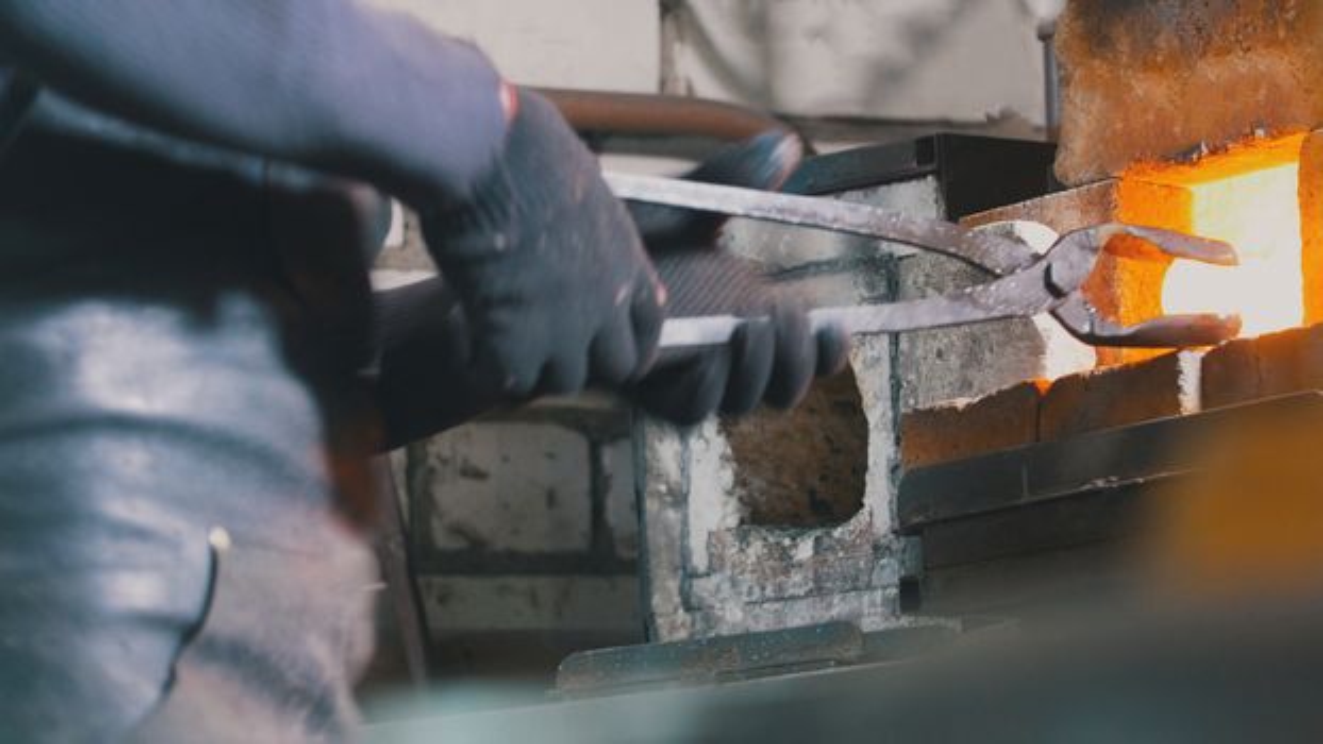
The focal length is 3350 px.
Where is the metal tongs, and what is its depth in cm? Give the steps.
Location: (968, 247)
Edges: (611, 188), (1236, 319)
Size in pixels = sqrt((1236 - 611)^2 + (319 - 188)^2) = 639 px
Physical size ≈ 41.6 cm
Depth = focal length * physical size / size in pixels = 3350 * 41.6 / 639 = 218.1 cm
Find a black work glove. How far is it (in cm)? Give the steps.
Location: (547, 264)
Edges: (520, 92), (579, 390)
Size in pixels = sqrt((579 - 520)^2 + (390 - 92)^2) = 304 px
Physical size ≈ 15.2 cm
Depth = focal length * physical size / size in pixels = 3350 * 15.2 / 304 = 167.5 cm
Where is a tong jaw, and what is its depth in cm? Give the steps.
Location: (1149, 249)
Edges: (1047, 273), (1238, 317)
Size in pixels = sqrt((1238 - 1047)^2 + (317 - 273)^2) = 196 px
Physical size ≈ 13.2 cm
Depth = focal length * physical size / size in pixels = 3350 * 13.2 / 196 = 225.6 cm
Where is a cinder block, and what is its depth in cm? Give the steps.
Location: (505, 487)
Edges: (409, 483), (590, 492)
Size in pixels = sqrt((590 - 409)^2 + (492 - 483)^2) = 181 px
Physical size ≈ 21.0 cm
Depth = focal length * physical size / size in pixels = 3350 * 21.0 / 181 = 388.7 cm
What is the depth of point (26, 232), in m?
1.656
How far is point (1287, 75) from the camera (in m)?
2.545
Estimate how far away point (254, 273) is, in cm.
168.7
